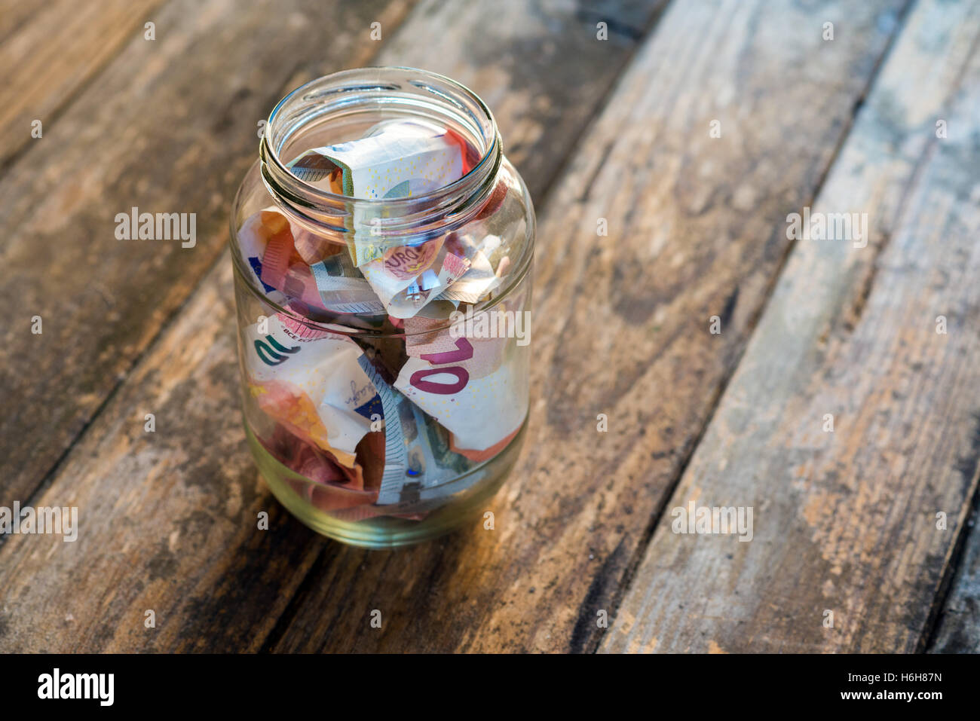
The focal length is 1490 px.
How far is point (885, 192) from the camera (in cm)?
63.5
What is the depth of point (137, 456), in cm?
53.5
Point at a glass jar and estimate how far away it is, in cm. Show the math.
Position in the image: (383, 307)
Edge pixels: (379, 68), (387, 545)
Apparent size = sqrt((387 - 379)^2 + (545 - 68)^2) = 477 px
True size ≈ 15.0 cm
Distance from the camera = focal length * true size / apparent size = 1490 * 15.0 / 477 = 46.9 cm
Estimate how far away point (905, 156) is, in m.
0.650
